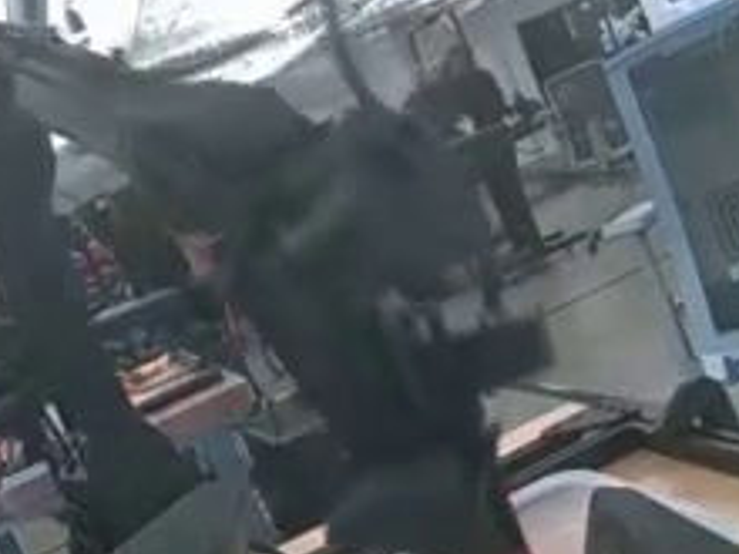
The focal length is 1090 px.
Prompt: What is the depth value of the spot at pixel 391,515 in m? Use a full sentence.
Response: The scene depth at the spot at pixel 391,515 is 0.46 metres.

Prompt: How far are the spot at pixel 317,542 and the spot at pixel 713,65 from each other in m? Use a full sentence.
Response: The spot at pixel 317,542 and the spot at pixel 713,65 sit about 1.76 metres from each other.

Prompt: Which one's further back, the spot at pixel 713,65 or the spot at pixel 317,542? Use a full sentence.
Response: Between the spot at pixel 317,542 and the spot at pixel 713,65, the one that lies farther from the camera is the spot at pixel 713,65.

Prompt: Of the spot at pixel 458,250 and the spot at pixel 586,135, which is a longer way from the camera? Use a full sentence.
Response: Of the spot at pixel 458,250 and the spot at pixel 586,135, the more distant from the viewpoint is the spot at pixel 586,135.

